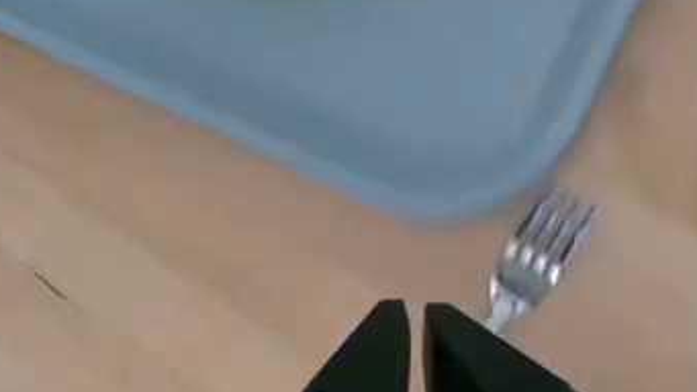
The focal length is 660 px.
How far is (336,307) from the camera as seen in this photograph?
31.8 centimetres

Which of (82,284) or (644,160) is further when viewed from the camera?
(82,284)

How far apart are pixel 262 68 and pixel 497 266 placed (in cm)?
14.8

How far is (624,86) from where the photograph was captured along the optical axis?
27.4 cm

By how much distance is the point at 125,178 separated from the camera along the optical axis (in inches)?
14.04

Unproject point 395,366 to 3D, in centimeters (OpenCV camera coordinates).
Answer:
(0.6, 2.0, 7.8)

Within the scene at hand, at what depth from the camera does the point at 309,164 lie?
0.318 metres

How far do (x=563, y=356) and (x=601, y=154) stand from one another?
90 millimetres

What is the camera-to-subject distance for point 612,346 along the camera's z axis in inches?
10.94

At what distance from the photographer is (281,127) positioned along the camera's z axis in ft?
1.041

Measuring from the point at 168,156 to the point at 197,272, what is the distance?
6.3 centimetres

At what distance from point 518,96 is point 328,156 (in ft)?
0.295

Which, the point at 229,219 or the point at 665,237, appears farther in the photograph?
the point at 229,219

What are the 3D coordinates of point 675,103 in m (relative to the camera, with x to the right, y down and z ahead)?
(0.134, -0.038, 0.268)

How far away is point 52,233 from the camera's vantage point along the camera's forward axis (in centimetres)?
37.4

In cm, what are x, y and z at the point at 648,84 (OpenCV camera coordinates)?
(12.5, -4.6, 27.1)

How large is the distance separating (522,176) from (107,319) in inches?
9.32

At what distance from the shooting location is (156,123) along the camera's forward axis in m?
0.349

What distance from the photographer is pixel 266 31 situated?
1.071ft

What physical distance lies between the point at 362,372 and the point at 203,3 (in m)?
0.298

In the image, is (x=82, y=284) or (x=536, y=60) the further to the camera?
(x=82, y=284)
